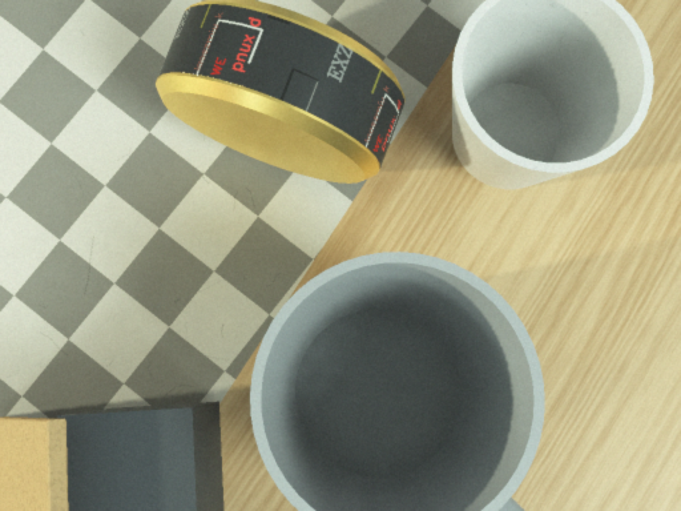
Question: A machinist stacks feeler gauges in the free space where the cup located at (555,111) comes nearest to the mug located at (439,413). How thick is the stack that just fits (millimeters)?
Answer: 44mm

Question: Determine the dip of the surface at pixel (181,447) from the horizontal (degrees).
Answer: 0°

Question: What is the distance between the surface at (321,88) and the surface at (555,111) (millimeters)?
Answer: 122mm

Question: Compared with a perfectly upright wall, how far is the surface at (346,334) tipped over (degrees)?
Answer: 90°

